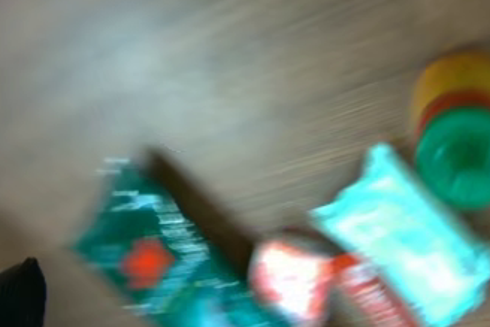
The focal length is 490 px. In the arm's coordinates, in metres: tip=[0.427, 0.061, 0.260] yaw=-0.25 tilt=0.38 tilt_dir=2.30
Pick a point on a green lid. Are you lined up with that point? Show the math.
Green lid: pixel (469, 159)
Where the gripper would land: (399, 80)
Offset right in the picture ≈ 0.045 m
Offset up in the picture ≈ -0.023 m
Picture right, in the arm's axes = (cos(yaw), sin(yaw)) = (cos(-0.25), sin(-0.25)) = (0.969, -0.247)
Picture up, in the arm's axes = (-sin(yaw), cos(yaw)) = (0.247, 0.969)
Move = offset right * picture right + offset up * picture up = 0.045 * (0.969, -0.247) + (-0.023) * (0.247, 0.969) = (0.038, -0.033) m
New position = tip + move = (0.427, 0.061) + (0.038, -0.033) = (0.465, 0.028) m
Distance to move = sqrt(0.038^2 + (-0.033)^2) = 0.050 m
Lined up (within 0.02 m)? 0.050 >= 0.02, so no
